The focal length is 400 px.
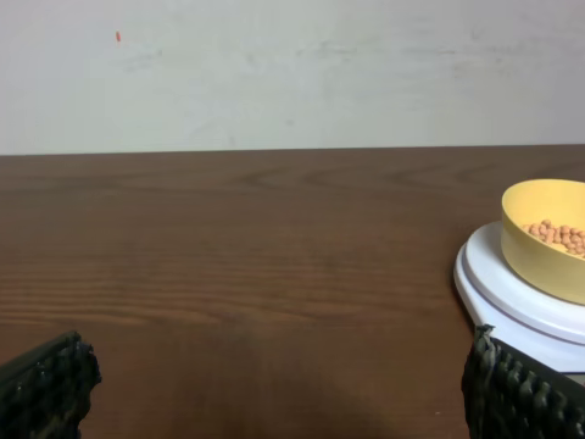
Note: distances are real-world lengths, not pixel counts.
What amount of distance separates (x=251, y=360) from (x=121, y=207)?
0.28 metres

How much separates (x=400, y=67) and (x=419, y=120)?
3.38 inches

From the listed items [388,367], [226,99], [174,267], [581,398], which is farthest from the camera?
[226,99]

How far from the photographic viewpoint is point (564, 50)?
1.828 ft

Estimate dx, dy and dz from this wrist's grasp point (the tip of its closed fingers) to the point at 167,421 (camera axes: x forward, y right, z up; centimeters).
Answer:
(15.4, -7.6, -9.5)

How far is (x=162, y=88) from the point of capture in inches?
21.88

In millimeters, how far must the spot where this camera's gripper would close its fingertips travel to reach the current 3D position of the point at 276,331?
225

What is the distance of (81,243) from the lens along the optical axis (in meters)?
0.41

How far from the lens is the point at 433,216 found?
0.46m

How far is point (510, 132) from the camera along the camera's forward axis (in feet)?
2.02

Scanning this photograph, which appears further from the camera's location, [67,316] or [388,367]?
[67,316]

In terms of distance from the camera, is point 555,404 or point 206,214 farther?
point 206,214

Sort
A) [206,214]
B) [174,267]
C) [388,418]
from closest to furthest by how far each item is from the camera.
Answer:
[388,418]
[174,267]
[206,214]

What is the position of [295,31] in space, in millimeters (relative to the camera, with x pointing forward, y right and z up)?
(527, 4, 251)

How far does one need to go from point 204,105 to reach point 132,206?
0.19 metres

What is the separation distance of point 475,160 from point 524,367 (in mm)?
563

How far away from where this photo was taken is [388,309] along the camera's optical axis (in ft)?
1.09

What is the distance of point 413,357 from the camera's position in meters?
0.29

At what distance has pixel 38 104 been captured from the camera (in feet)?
1.83

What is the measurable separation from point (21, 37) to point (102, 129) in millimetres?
151

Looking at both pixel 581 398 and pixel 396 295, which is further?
pixel 396 295

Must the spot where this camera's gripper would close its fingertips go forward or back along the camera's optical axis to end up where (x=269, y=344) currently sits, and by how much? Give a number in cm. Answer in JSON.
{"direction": "forward", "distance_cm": 20.6}

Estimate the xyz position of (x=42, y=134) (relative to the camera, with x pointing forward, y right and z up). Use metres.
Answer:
(0.582, -0.377, 0.127)

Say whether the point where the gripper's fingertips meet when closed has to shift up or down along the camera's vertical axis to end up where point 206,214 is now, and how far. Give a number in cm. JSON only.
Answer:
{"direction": "up", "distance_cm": 4.0}

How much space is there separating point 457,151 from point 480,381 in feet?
1.89

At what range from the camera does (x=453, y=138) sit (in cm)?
61.7

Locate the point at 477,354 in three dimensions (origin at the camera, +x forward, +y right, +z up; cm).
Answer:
(9.6, 4.5, -3.3)
